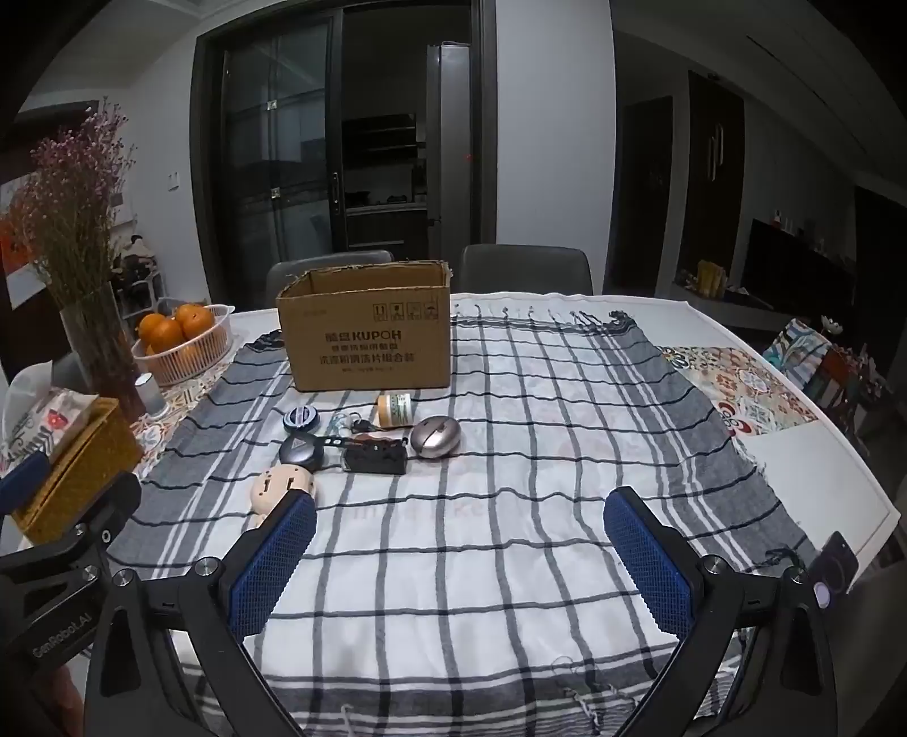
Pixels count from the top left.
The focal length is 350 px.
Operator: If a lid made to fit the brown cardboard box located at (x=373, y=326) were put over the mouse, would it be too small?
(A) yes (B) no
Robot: (B)
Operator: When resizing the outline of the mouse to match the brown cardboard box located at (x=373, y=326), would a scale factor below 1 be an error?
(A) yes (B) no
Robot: (A)
